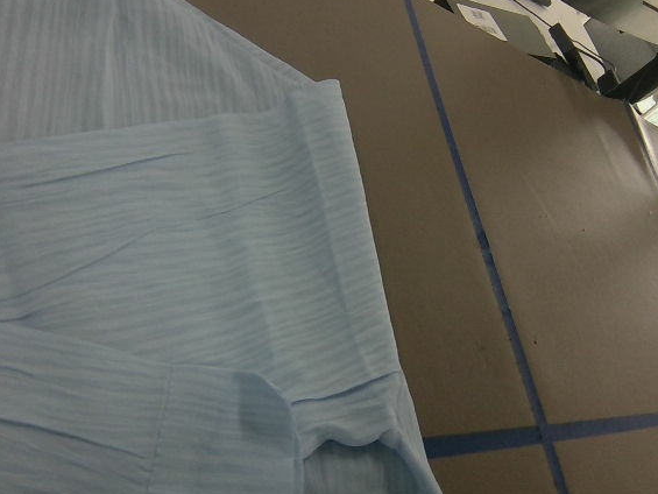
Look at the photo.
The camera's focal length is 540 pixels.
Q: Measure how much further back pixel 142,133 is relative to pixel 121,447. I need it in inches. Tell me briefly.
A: The range offset of pixel 142,133 beyond pixel 121,447 is 2.7 inches.
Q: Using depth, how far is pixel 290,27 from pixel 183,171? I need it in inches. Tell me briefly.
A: Between pixel 290,27 and pixel 183,171, the distance is 6.4 inches.
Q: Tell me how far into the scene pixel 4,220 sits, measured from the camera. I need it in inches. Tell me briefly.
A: The camera is separated from pixel 4,220 by 7.8 inches.
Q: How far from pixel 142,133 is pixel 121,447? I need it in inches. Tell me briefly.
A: From pixel 121,447 to pixel 142,133 it is 5.5 inches.
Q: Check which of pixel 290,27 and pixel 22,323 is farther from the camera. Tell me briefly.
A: Measured from the camera, the farther of pixel 290,27 and pixel 22,323 is pixel 290,27.
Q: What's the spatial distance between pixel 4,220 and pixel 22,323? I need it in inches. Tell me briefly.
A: Measured point to point, pixel 4,220 and pixel 22,323 are 1.6 inches apart.
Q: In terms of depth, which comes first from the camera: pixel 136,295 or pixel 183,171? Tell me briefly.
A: Looking at pixel 136,295 and pixel 183,171, what sits nearer the lens is pixel 136,295.
